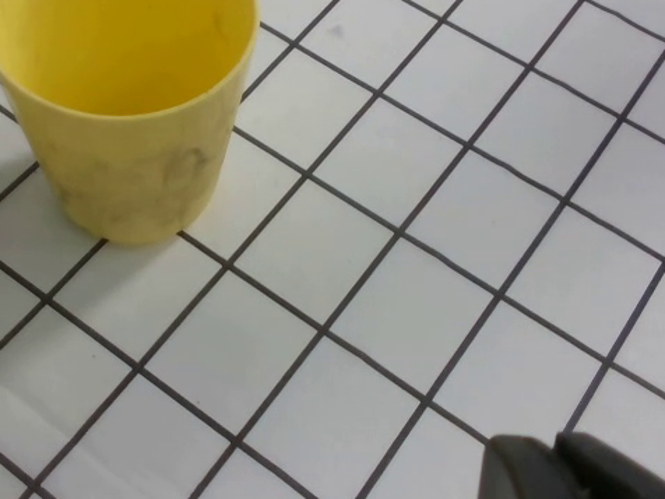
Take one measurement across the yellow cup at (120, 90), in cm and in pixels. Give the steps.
Actual size ≈ 6.4 cm
Endpoints: (6, 90), (240, 90)
Size in the image = 240 − 6 = 234 px
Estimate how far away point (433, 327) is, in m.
0.29
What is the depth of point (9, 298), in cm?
29.0
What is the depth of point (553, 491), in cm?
9.3
